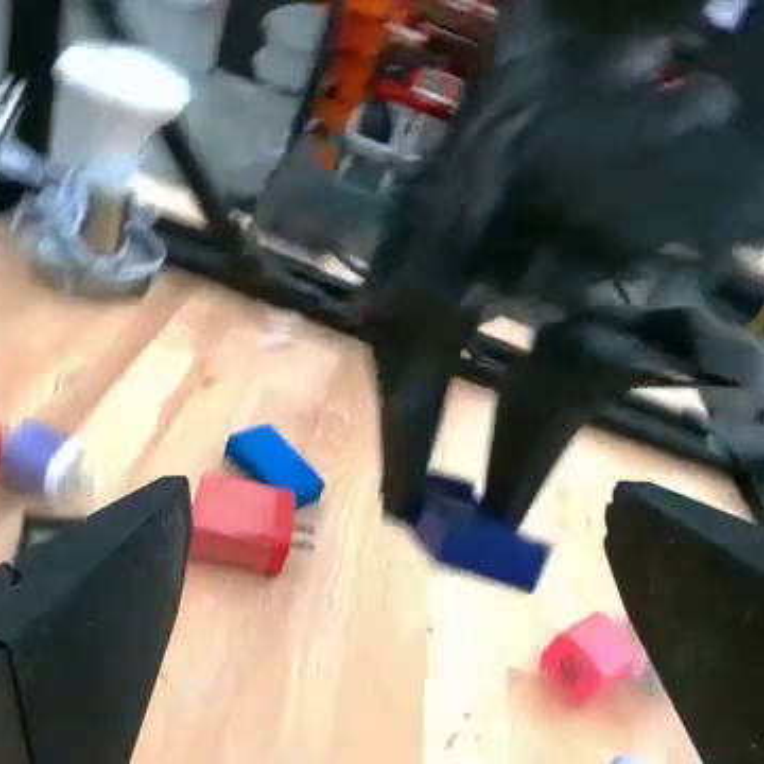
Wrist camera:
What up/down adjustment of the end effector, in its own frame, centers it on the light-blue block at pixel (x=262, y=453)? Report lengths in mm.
Down by 135 mm

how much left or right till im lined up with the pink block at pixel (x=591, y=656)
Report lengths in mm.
Right by 126 mm

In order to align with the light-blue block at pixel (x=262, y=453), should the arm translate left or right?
Left

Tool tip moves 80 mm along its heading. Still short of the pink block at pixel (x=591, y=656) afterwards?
Yes

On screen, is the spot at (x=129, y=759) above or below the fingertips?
Below

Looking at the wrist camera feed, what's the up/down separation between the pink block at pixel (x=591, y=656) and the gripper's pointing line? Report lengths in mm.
Down by 204 mm

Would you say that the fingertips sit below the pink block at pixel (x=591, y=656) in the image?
No

